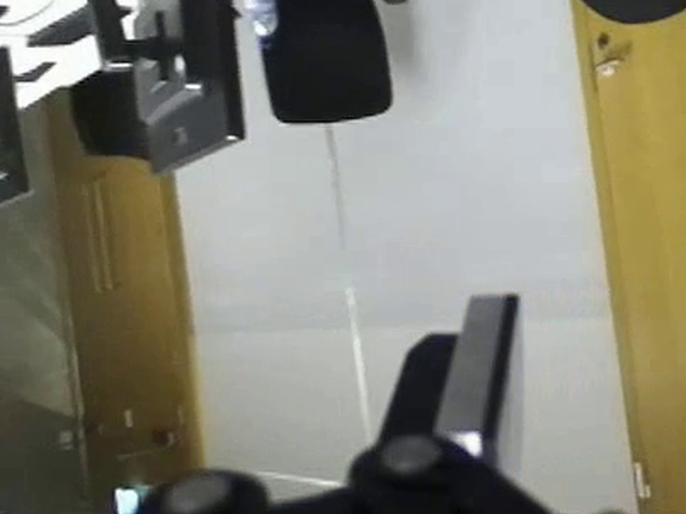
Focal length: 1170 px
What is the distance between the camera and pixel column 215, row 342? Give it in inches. approx. 234.4 in
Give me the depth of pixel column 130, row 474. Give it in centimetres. approx. 710.4 cm
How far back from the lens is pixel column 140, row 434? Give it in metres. approx. 6.902 m
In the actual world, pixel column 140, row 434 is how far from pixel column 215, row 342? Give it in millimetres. approx. 1202 mm
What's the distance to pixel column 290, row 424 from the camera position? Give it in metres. approx. 5.379 m
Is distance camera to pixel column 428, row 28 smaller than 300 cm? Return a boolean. false
